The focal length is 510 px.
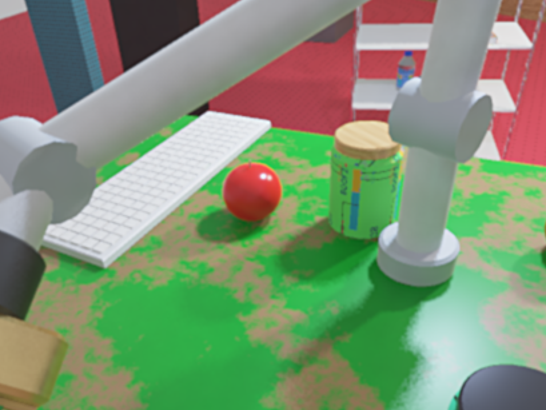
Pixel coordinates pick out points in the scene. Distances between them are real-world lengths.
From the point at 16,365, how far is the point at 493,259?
507 millimetres

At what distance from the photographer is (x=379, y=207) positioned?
60.9 centimetres

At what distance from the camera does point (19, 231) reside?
332mm

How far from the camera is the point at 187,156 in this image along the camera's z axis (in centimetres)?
80.9

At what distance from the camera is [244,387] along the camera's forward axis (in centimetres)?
45.3

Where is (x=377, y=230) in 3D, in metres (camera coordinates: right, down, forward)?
(0.124, 0.031, 0.626)

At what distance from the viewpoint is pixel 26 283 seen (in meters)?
0.320

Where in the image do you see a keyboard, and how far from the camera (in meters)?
(152, 187), 0.735 meters

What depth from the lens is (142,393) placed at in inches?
17.68

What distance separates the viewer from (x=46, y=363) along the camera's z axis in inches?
11.92

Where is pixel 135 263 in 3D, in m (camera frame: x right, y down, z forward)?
(-0.168, 0.072, 0.611)

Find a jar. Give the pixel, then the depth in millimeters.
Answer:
(363,179), 587 millimeters

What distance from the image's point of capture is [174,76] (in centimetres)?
37.0
